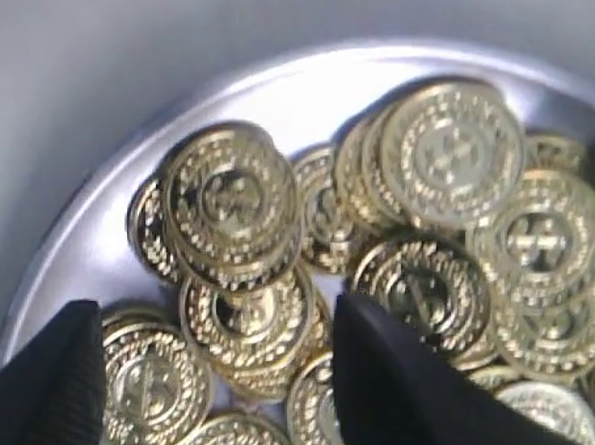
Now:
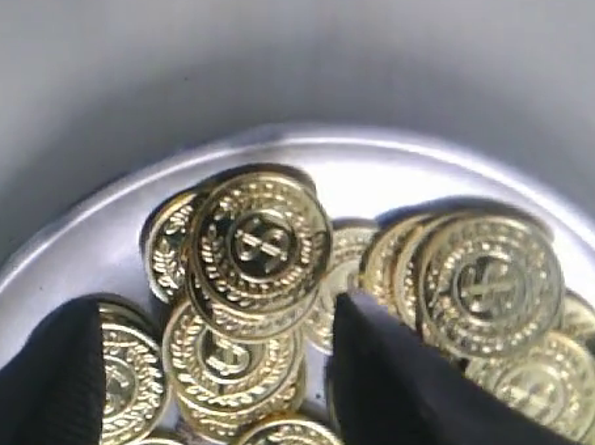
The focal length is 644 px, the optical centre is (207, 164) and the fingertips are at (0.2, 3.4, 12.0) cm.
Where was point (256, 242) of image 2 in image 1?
[226, 199]
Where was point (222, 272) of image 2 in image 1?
[206, 239]
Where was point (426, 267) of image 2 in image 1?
[388, 161]
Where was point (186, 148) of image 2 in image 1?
[132, 136]
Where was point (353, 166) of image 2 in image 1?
[288, 95]
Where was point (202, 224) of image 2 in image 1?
[171, 202]
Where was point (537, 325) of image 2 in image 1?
[510, 171]
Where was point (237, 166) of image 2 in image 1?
[184, 138]
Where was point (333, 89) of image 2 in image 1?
[248, 37]
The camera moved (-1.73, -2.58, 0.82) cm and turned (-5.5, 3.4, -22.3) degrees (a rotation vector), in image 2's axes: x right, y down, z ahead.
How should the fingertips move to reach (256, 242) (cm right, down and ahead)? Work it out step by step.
Match in image 1: (226, 199)
Lens distortion: small
With the camera's turn undone = (226, 199) rotated by (5.5, -3.4, 22.3) degrees = (186, 136)
Shift in y = 136 - 242 = -106 px
Pixels from centre = 136 - 164 = -28 px
Depth = (focal length * move down - pixels from centre * move ahead) / shift = (644 * (-2.58) - (-28) * 0.82) / (-106) = (-1661.52 - (-22.96)) / (-106) = -1638.56 / (-106) = 15.5 cm
Right of the camera = (x - centre x) * depth / focal length = (256 - 207) * 15.5 / 644 = 1.2 cm
Down from the camera = (y - centre y) * depth / focal length = (242 - 164) * 15.5 / 644 = 1.9 cm
Offset = (right, down, depth) - fingertips = (1.2, 1.9, 15.5) - (0.2, 3.4, 12.0) = (1.0, -1.5, 3.5) cm
Between the fingers? no
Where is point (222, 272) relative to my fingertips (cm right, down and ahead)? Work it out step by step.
Match in image 1: (206, 239)
Lens distortion: small
With the camera's turn undone = (206, 239) rotated by (5.5, -3.4, 22.3) degrees = (152, 165)
Shift in y = 165 - 272 = -107 px
Pixels from centre = 165 - 164 = 1 px
Depth = (focal length * move down - pixels from centre * move ahead) / shift = (644 * (-2.58) - 1 * 0.82) / (-107) = (-1661.52 - 0.82) / (-107) = -1662.34 / (-107) = 15.5 cm
Right of the camera = (x - centre x) * depth / focal length = (222 - 207) * 15.5 / 644 = 0.4 cm
Down from the camera = (y - centre y) * depth / focal length = (272 - 164) * 15.5 / 644 = 2.6 cm
Offset = (right, down, depth) - fingertips = (0.4, 2.6, 15.5) - (0.2, 3.4, 12.0) = (0.2, -0.8, 3.5) cm
Between the fingers? no
